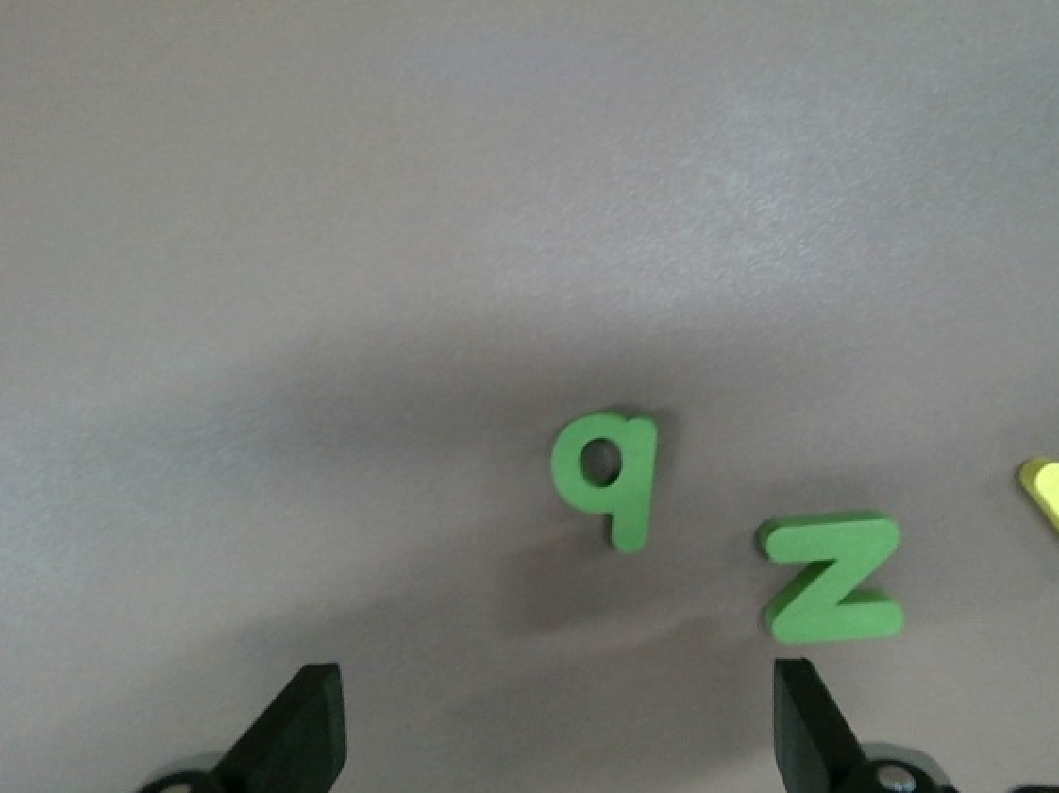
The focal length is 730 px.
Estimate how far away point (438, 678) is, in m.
0.19
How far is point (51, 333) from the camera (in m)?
0.18
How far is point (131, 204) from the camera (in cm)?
17.5
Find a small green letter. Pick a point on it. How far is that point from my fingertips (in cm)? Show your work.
Where the fingertips would meet: at (560, 673), depth ≈ 16.4 cm
Small green letter: at (623, 497), depth ≈ 17.7 cm
Forward = object depth − fingertip depth = 17.7 − 16.4 = 1.3 cm
Right of the fingertips ≈ 1.5 cm
Down from the fingertips ≈ -3.8 cm
Straight-line distance = √(forward² + right² + down²) = √(1.3² + 1.5² + (-3.8)²) = 4.3 cm
